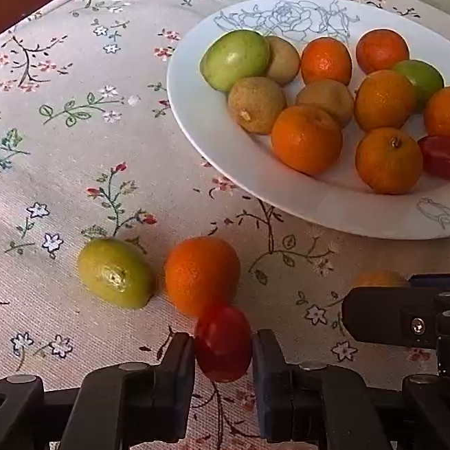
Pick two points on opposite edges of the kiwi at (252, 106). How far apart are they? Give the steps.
Actual size ≈ 2.7 cm
Edge pixels: (240, 126), (270, 78)
Size in the image = √((270 − 240)² + (126 − 78)²) = 57 px
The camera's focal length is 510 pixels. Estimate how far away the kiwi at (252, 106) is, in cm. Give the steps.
Depth = focal length × actual size / size in the image = 510 × 2.7 / 57 = 24.2 cm
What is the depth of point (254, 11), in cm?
30.9
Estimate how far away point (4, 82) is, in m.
0.27
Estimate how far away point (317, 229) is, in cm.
22.2
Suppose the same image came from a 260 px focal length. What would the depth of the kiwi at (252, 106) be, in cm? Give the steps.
Depth = focal length × actual size / size in the image = 260 × 2.7 / 57 = 12.3 cm
